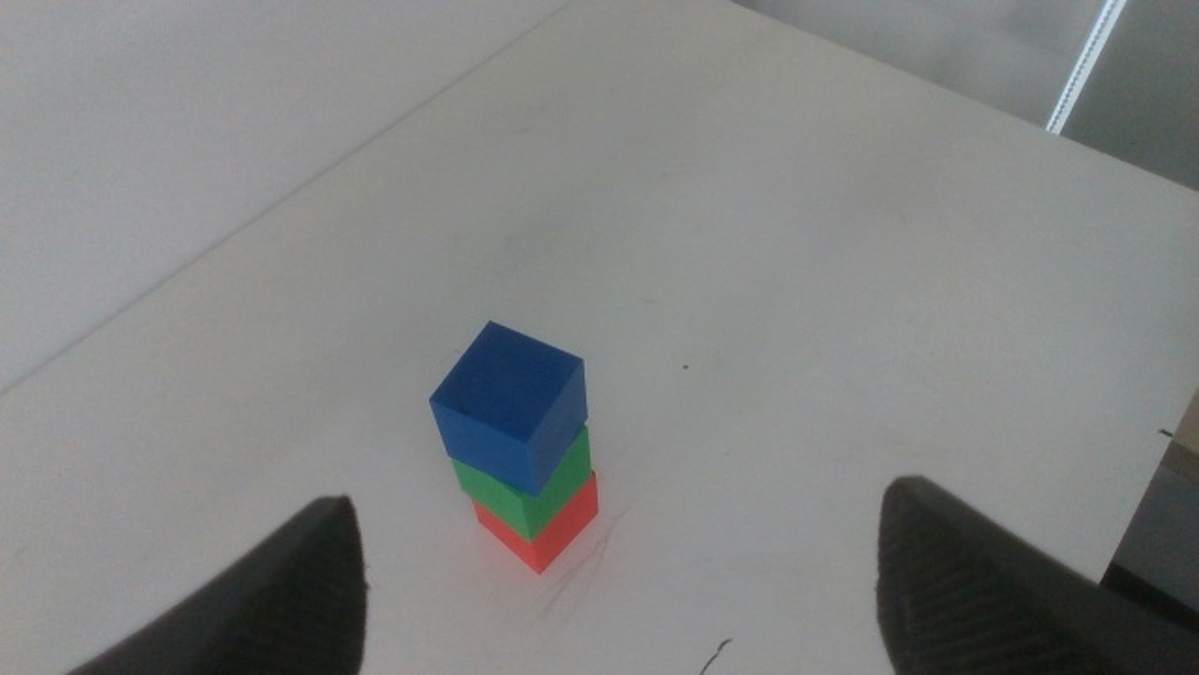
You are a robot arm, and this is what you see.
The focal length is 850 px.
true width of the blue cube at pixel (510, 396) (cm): 6.7
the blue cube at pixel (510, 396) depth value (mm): 378
